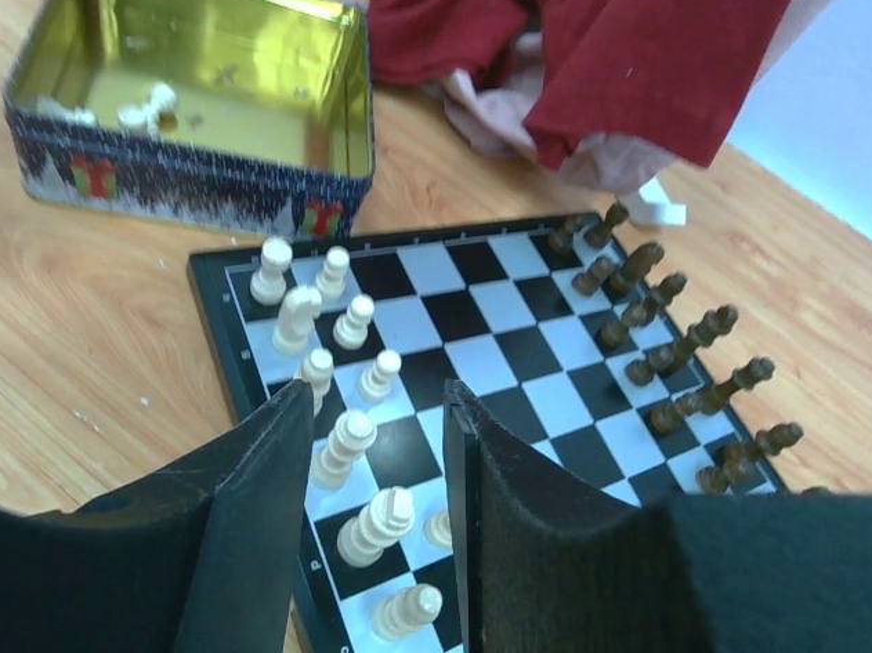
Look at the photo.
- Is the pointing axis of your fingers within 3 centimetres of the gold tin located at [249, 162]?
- Nope
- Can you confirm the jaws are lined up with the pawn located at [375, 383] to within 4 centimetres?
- Nope
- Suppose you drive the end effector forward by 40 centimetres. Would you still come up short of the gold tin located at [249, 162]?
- Nope
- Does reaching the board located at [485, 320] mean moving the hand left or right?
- Right
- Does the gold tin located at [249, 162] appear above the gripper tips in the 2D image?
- Yep
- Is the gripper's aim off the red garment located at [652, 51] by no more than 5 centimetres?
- Nope
